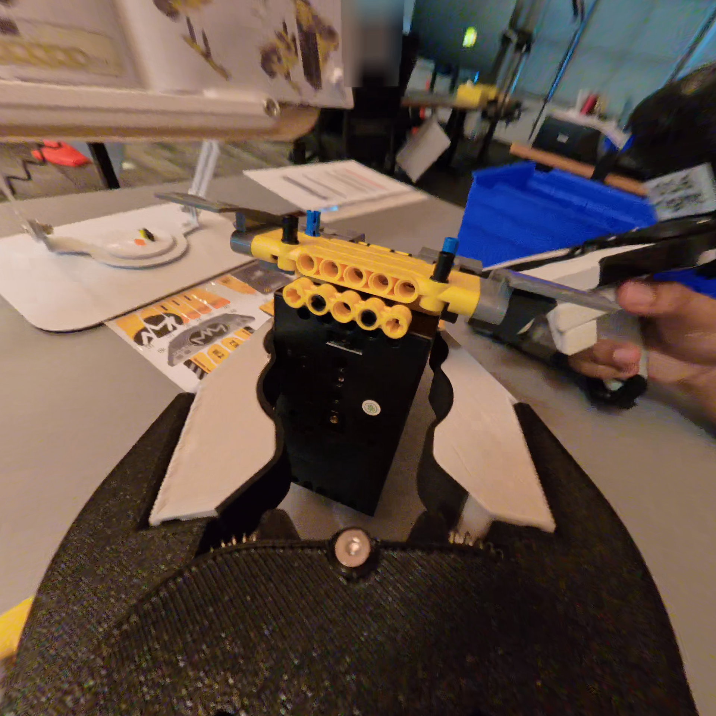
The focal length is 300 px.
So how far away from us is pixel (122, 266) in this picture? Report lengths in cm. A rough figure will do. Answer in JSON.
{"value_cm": 28}
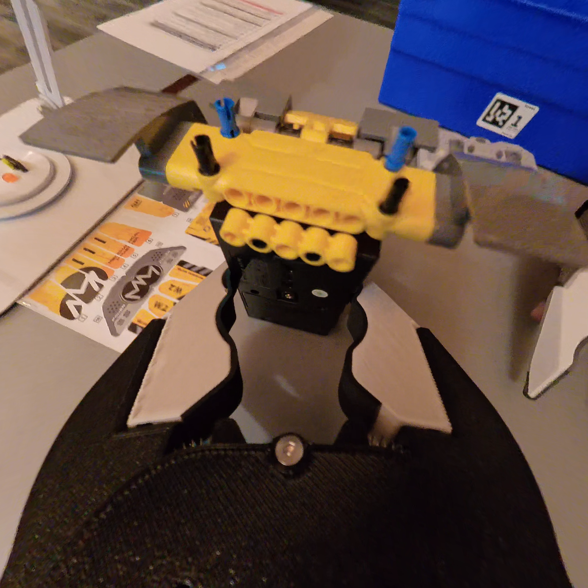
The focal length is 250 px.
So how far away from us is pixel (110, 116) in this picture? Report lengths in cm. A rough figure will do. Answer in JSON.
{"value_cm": 7}
